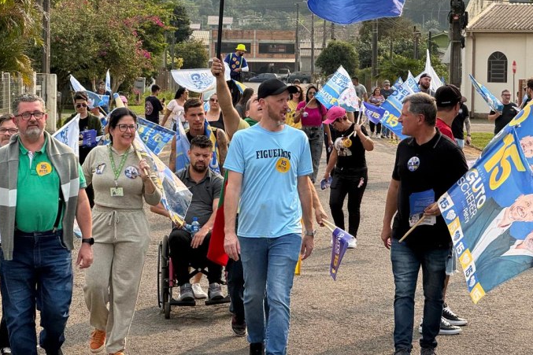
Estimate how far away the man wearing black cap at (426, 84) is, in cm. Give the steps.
Edge pixels: (424, 73), (426, 93)
Real size ≈ 35.6 cm
Size in pixels = √((426 - 424)² + (93 - 73)²) = 20 px
Focal length ≈ 1010 px
Distance = focal length × real size / size in pixels = 1010 × 35.6 / 20 = 1797.8 cm
